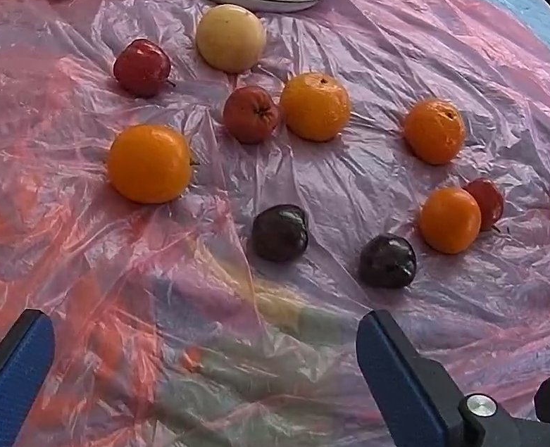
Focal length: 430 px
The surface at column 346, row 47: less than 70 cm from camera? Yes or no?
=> yes
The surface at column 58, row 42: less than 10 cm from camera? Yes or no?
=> no
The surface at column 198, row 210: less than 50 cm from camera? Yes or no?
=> yes
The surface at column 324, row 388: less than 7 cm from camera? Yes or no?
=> no
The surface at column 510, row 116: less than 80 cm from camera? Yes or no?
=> yes
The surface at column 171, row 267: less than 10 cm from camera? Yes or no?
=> no
